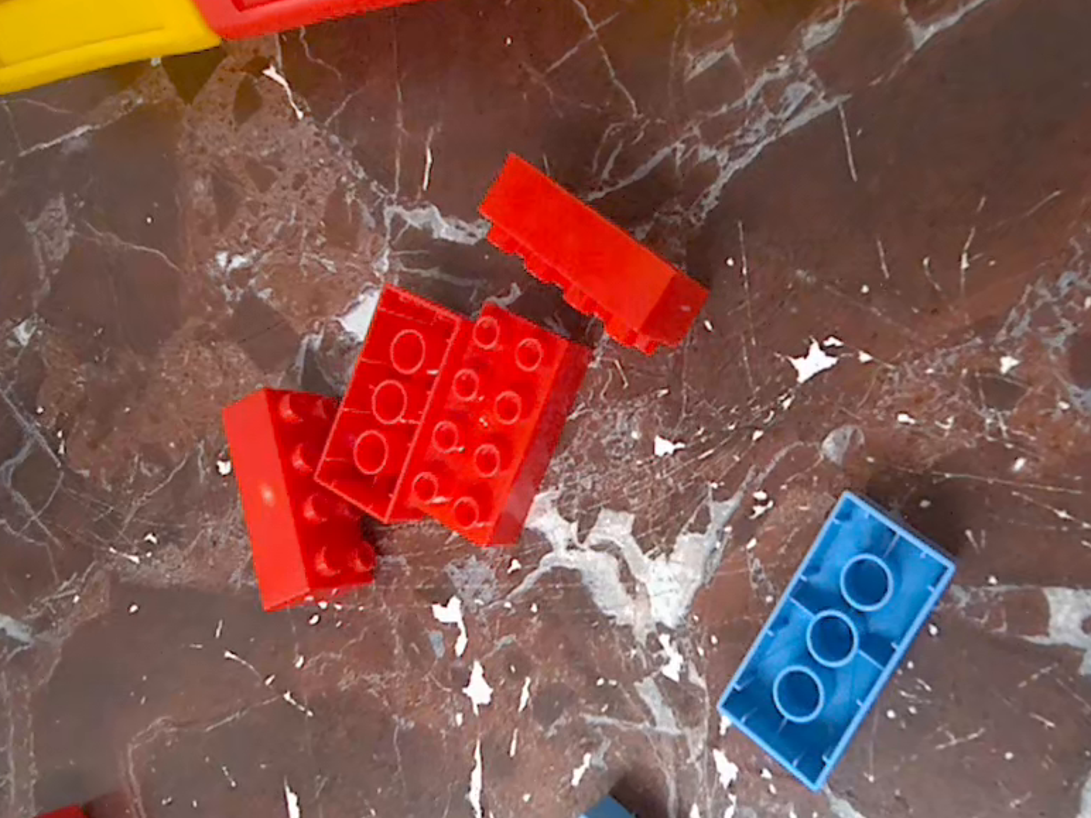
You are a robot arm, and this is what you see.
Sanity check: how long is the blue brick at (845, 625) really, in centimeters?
6.5 centimeters
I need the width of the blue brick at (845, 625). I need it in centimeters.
3.3 centimeters
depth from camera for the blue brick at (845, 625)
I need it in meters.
0.248 meters
